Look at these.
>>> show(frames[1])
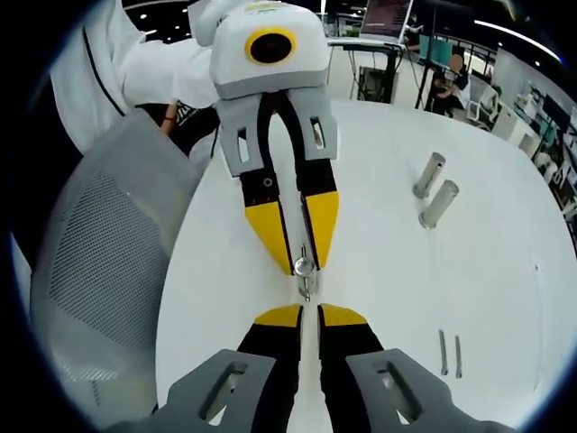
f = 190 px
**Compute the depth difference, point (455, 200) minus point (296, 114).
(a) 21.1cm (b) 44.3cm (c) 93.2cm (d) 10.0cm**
(d)

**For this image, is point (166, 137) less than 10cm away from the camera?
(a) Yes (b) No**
(b)

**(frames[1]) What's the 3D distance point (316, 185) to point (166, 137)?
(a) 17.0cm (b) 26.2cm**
(b)

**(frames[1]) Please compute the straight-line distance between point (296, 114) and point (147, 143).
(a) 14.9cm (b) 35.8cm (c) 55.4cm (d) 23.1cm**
(d)

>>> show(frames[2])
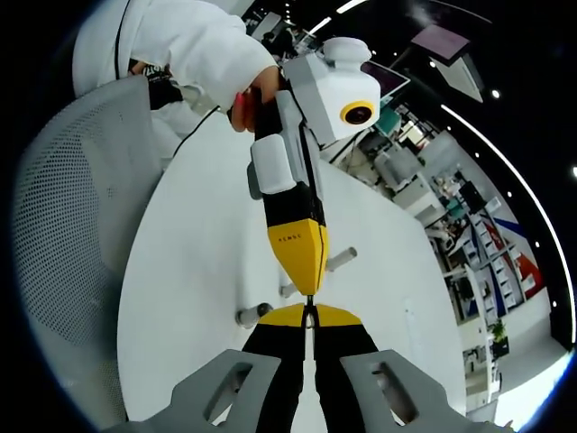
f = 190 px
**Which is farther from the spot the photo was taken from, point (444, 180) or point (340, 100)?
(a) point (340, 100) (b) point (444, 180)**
(b)

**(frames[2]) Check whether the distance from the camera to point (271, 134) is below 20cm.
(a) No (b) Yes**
(b)

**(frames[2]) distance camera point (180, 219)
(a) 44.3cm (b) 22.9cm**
(b)

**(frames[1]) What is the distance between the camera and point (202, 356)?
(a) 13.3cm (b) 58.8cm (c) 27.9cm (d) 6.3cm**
(a)

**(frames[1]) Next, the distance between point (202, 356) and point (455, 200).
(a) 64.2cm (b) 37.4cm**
(b)

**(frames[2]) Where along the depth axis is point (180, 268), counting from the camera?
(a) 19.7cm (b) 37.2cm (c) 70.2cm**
(a)

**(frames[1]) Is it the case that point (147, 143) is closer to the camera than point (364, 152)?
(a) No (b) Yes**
(b)

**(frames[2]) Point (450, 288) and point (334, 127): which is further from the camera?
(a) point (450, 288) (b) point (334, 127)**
(a)

